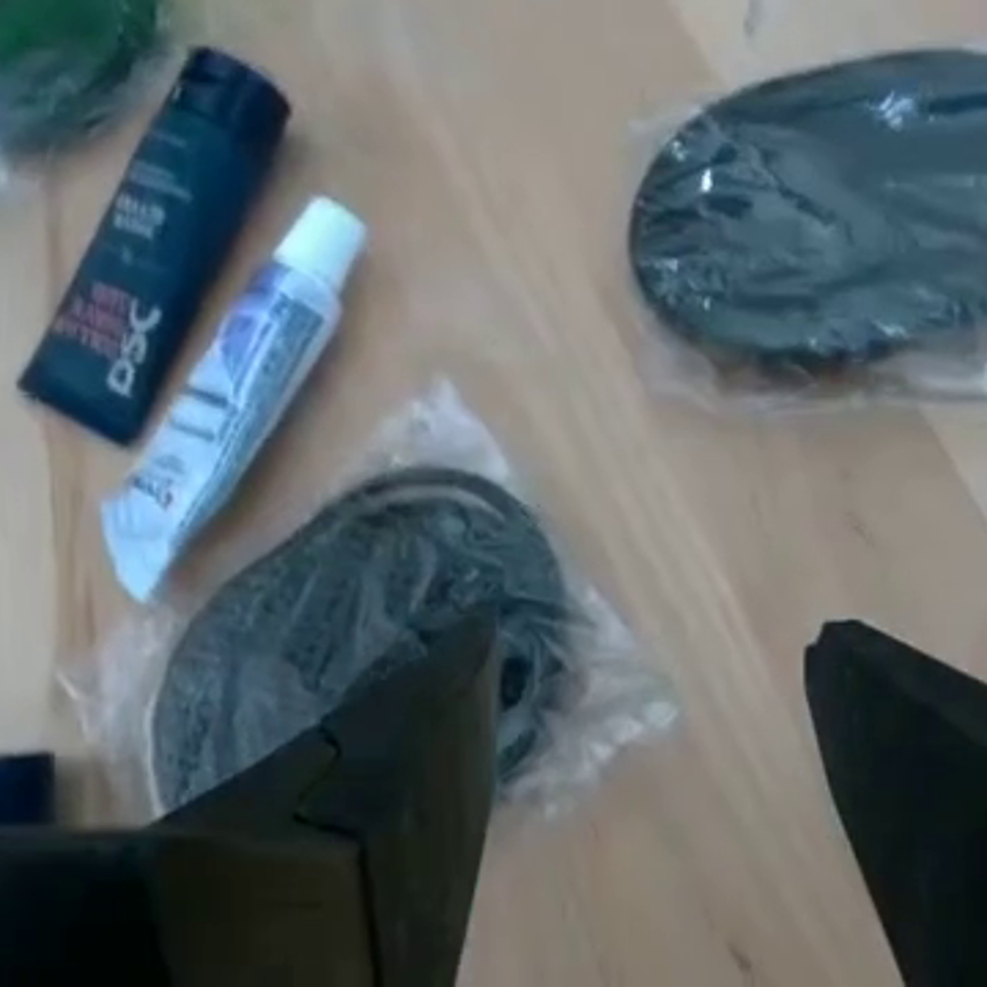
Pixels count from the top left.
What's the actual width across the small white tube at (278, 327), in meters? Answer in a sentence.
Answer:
The span of the small white tube at (278, 327) from edge to edge is 0.023 m.
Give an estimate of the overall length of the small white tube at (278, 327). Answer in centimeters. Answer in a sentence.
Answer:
At full length, the small white tube at (278, 327) measures close to 9.9 cm.
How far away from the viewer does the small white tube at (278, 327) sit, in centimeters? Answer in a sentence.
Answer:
Seen from the camera, the small white tube at (278, 327) lies at a depth of 20.0 cm.
